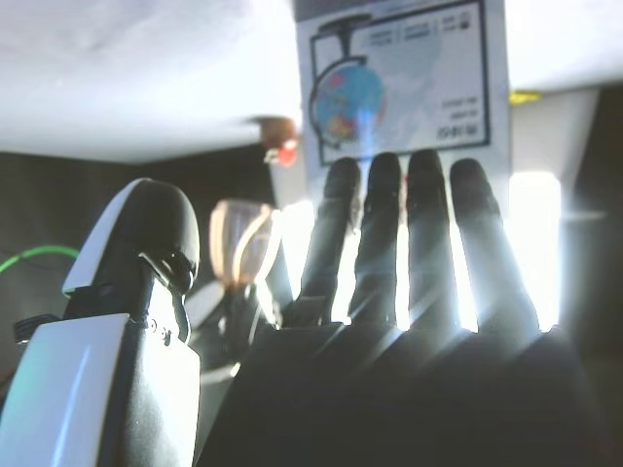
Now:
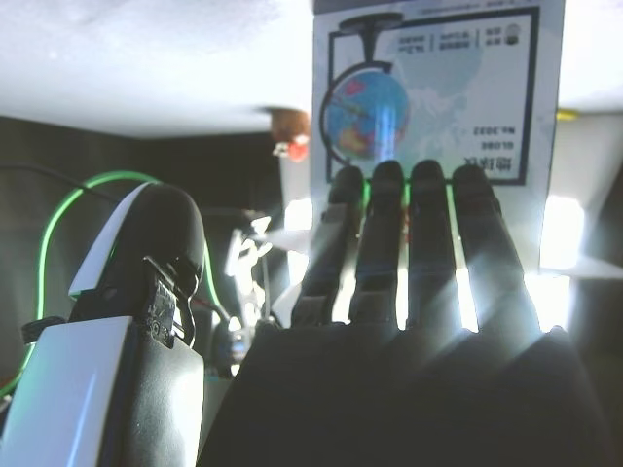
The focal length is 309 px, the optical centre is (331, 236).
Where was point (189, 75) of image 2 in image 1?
[183, 91]
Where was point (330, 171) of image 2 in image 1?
[323, 158]
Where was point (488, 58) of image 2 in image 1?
[446, 43]
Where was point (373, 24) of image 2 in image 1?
[347, 25]
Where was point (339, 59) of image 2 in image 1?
[321, 58]
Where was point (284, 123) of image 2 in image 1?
[273, 131]
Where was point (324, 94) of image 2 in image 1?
[311, 90]
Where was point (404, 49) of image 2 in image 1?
[375, 42]
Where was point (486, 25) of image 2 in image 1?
[442, 15]
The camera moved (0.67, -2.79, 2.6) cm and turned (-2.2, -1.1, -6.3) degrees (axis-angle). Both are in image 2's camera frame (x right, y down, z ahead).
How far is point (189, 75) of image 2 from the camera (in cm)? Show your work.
In image 1: (183, 91)
Lens distortion: small
Corrected for the turn = (183, 91) rotated by (2.2, 1.1, 6.3) degrees = (205, 62)
Parallax in x = 205 - 189 = 16 px
Pixels from centre = 205 - 331 = -126 px
Depth = (focal length * move right - pixels from centre * move ahead) / parallax = (309 * 0.67 - (-126) * 2.6) / 16 = (207.03 - (-327.6)) / 16 = 534.63 / 16 = 33.4 cm
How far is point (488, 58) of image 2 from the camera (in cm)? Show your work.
In image 1: (446, 43)
Lens distortion: small
Corrected for the turn = (446, 43) rotated by (2.2, 1.1, 6.3) degrees = (478, 39)
Parallax in y = 39 - 58 = -19 px
Pixels from centre = 39 - 236 = -197 px
Depth = (focal length * move down - pixels from centre * move ahead) / parallax = (309 * (-2.79) - (-197) * 2.6) / (-19) = (-862.11 - (-512.2)) / (-19) = -349.91 / (-19) = 18.4 cm
